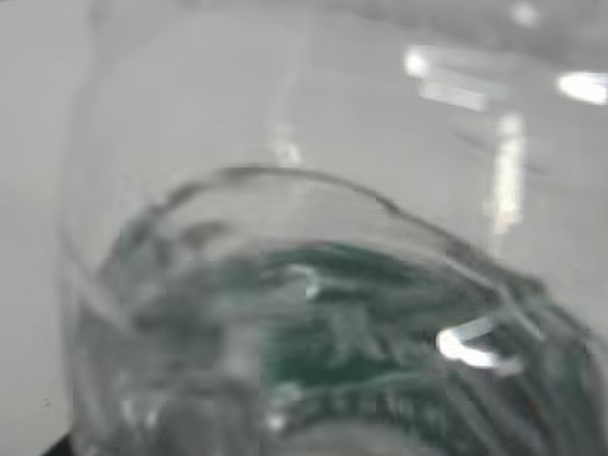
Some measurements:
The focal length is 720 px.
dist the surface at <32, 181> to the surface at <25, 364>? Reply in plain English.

The real-world distance between the surface at <32, 181> and the surface at <25, 364> is approximately 10.5 cm.

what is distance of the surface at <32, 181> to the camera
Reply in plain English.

Along the camera's viewing axis, the surface at <32, 181> is 29.0 cm out.

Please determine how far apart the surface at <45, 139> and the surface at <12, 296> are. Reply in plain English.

The 3D distance between the surface at <45, 139> and the surface at <12, 296> comes to 11.3 cm.

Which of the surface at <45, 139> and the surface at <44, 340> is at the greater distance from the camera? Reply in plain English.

Of the surface at <45, 139> and the surface at <44, 340>, the one sitting further away is the surface at <45, 139>.

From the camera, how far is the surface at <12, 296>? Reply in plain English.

Measured from the camera, the surface at <12, 296> is 23.1 cm away.

